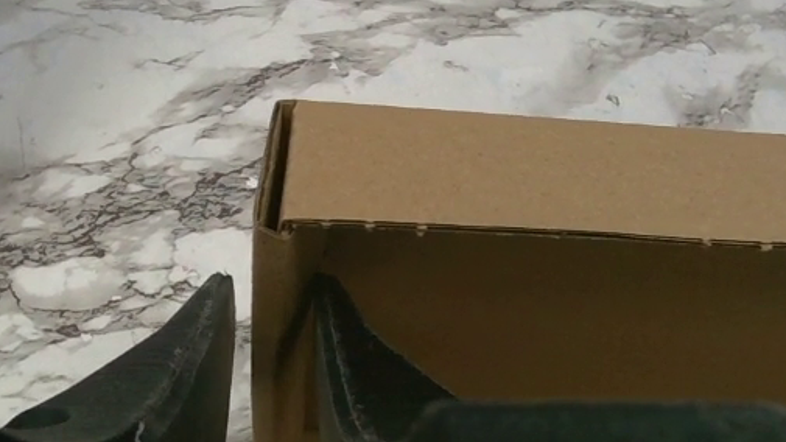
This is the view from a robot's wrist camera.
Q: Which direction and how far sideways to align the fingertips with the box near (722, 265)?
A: I'd say 94 mm to the right.
